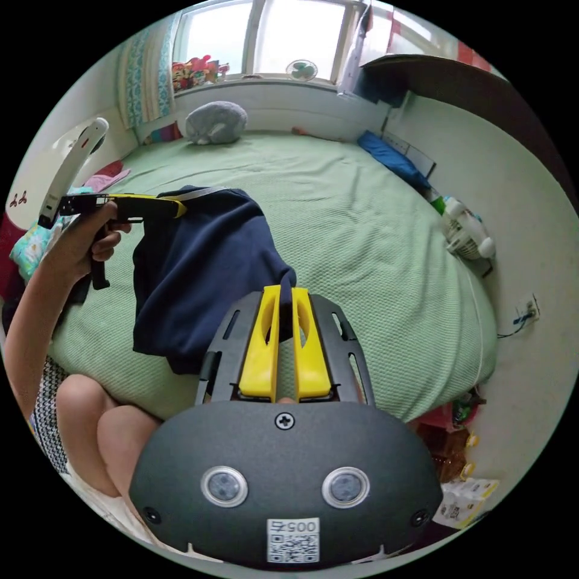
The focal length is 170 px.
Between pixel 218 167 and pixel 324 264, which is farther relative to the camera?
pixel 218 167

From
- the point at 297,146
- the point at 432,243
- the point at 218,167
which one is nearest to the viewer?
the point at 432,243

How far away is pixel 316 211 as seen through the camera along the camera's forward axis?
463mm

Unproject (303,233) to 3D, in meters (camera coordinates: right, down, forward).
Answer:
(0.030, -0.149, 0.410)

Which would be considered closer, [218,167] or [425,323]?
[425,323]

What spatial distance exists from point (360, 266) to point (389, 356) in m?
0.219

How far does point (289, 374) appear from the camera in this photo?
10.51 inches

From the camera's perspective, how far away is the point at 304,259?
37.4 cm

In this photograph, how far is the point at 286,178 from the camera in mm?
568

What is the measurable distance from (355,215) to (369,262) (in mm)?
194

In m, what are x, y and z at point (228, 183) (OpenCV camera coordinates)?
(-0.235, -0.405, 0.519)

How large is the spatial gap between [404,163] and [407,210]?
595 millimetres

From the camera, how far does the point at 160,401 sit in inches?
8.71

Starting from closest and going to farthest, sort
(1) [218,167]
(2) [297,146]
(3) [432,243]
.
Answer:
(3) [432,243] < (1) [218,167] < (2) [297,146]

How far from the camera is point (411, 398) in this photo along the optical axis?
275 mm

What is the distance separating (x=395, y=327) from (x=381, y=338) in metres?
0.047

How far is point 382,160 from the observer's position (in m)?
0.886

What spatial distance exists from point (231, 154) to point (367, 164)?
0.840 meters

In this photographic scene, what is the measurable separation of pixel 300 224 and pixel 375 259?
22.1 centimetres

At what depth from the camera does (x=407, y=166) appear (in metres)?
0.754

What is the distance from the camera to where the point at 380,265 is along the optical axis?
406mm

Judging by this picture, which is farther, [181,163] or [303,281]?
[181,163]

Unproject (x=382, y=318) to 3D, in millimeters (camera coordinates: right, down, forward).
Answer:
(201, 58, 337)
